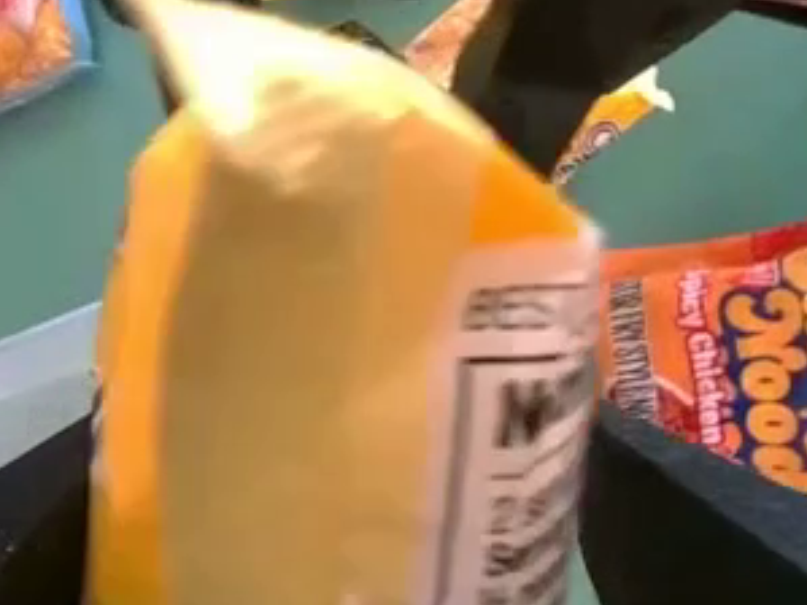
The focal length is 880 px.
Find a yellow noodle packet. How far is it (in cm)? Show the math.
Pixel: (346, 330)
Edge pixels: (104, 380), (589, 412)
Size in the image = √((589 − 104)² + (412 − 380)²) = 486 px
Real size ≈ 3.8 cm
Distance = focal length × real size / size in the image = 880 × 3.8 / 486 = 6.9 cm
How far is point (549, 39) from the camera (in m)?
0.123
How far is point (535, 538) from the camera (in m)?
0.069
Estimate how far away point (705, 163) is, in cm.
33.3
